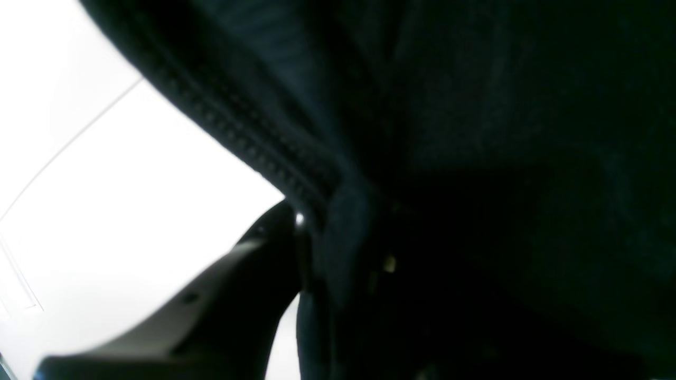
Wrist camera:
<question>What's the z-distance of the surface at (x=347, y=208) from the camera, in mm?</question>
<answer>91 millimetres</answer>
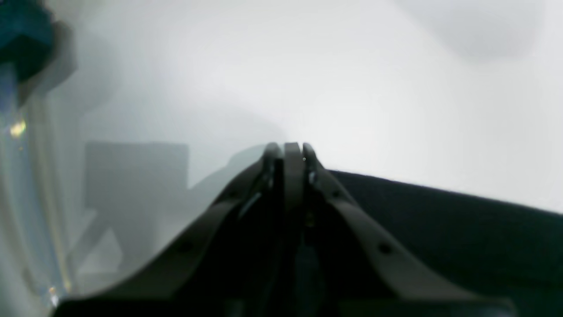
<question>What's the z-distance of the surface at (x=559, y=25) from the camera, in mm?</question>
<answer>122 millimetres</answer>
